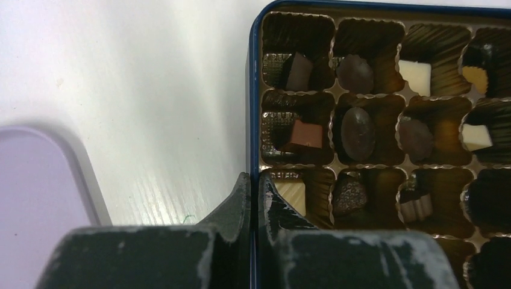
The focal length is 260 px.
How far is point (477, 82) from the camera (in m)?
0.17
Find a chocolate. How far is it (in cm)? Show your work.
Location: (357, 126)
Edges: (358, 107), (358, 161)
Span in pixels = 161 - 107 = 54 px
True span ~ 3.4 cm
Distance from the camera = focal length * true span / span in pixels = 260 * 3.4 / 54 = 16.4 cm
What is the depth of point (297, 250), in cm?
3.3
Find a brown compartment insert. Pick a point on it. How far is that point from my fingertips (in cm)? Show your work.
Where the fingertips would meet: at (256, 178), depth ~ 14.9 cm
Brown compartment insert: at (440, 112), depth ~ 16.6 cm
Forward = object depth - fingertip depth = 16.6 - 14.9 = 1.7 cm
Right of the fingertips ~ 11.9 cm
Down from the fingertips ~ -4.0 cm
Straight-line distance = sqrt(forward**2 + right**2 + down**2) = sqrt(1.7**2 + 11.9**2 + (-4.0)**2) = 12.7 cm
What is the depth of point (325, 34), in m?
0.15
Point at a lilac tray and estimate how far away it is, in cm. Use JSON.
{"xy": [45, 198], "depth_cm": 17.0}
